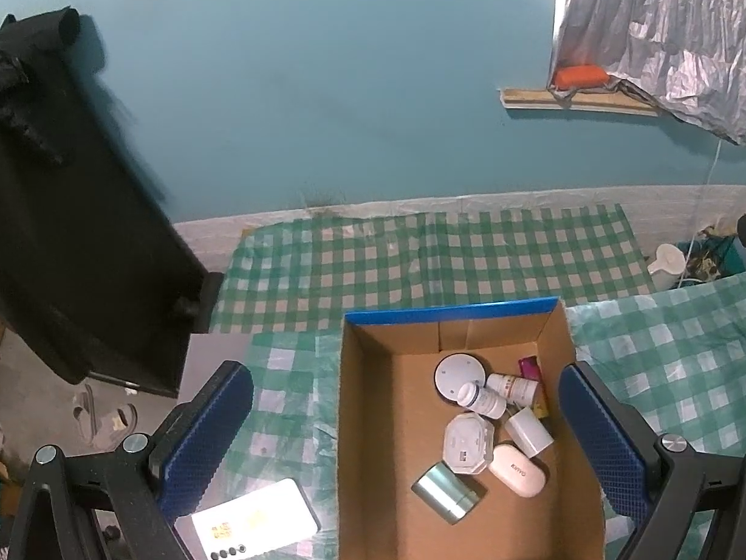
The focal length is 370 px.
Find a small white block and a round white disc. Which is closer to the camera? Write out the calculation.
Small white block: at (529, 431), depth ~ 33.4 cm
Round white disc: at (461, 373), depth ~ 40.0 cm
Comparison: 33.4 < 40.0
Answer: small white block
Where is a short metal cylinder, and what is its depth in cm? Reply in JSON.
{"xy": [447, 492], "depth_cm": 31.4}
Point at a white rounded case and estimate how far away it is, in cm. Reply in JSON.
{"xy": [519, 470], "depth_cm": 32.7}
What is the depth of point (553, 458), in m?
0.35
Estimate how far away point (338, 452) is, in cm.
29.0
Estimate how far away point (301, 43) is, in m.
0.64
